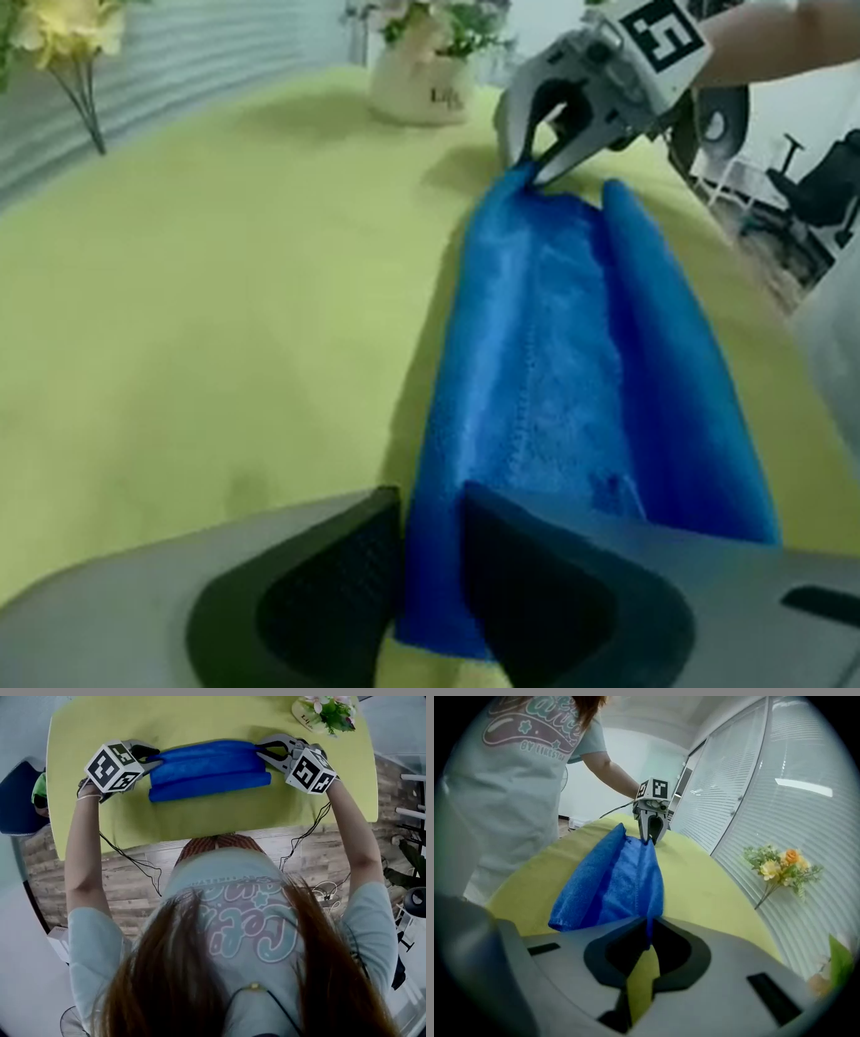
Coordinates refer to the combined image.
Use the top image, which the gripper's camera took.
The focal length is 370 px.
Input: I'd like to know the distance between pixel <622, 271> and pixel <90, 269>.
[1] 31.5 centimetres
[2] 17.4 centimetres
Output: 1
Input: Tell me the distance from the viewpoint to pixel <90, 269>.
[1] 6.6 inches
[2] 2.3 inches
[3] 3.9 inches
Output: 1
